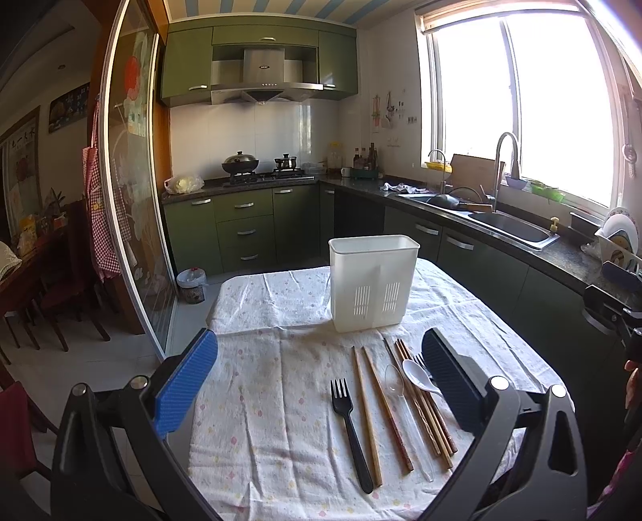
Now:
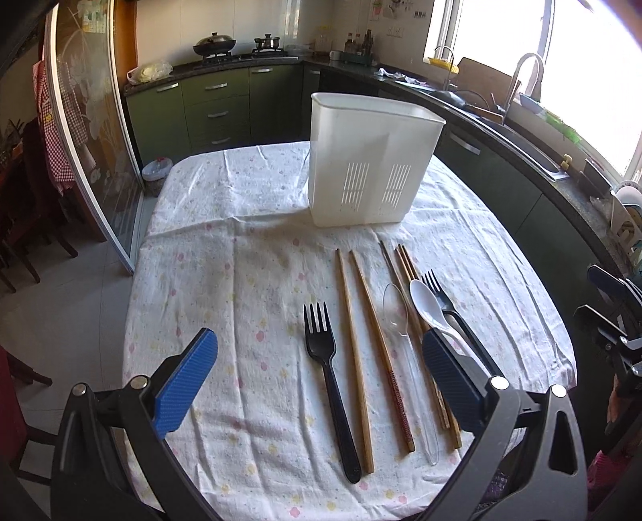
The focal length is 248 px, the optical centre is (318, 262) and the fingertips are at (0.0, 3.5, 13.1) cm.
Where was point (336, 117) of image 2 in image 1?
[345, 259]
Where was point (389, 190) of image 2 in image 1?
[387, 302]
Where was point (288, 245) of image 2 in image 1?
[318, 345]
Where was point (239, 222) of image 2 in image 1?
[282, 330]
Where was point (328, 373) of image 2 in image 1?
[347, 421]
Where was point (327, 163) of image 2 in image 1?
[342, 289]
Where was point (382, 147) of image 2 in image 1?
[377, 274]
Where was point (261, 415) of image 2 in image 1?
[301, 448]
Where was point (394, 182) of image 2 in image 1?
[389, 296]
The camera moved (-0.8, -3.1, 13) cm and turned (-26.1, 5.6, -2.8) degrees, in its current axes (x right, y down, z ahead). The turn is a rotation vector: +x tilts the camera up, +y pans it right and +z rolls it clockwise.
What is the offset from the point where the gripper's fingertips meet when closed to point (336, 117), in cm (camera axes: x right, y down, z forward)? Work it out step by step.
Match in image 1: (345, 259)
Lens distortion: too large to triangulate
Depth by eye ≈ 19.5 cm
Right of the camera ≈ 1.6 cm
Down from the camera ≈ -13.1 cm
From the fingertips = (right, down, depth) − fingertips = (1.6, -13.1, 19.5) − (0.0, 3.5, 13.1) = (1.6, -16.6, 6.4) cm
Between the fingers? no
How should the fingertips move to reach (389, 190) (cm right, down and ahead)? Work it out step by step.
Match in image 1: (387, 302)
Lens distortion: too large to triangulate
Depth by eye ≈ 28.0 cm
Right of the camera ≈ 8.5 cm
Down from the camera ≈ -8.7 cm
From the fingertips = (right, down, depth) − fingertips = (8.5, -8.7, 28.0) − (0.0, 3.5, 13.1) = (8.5, -12.2, 14.9) cm
Between the fingers? no
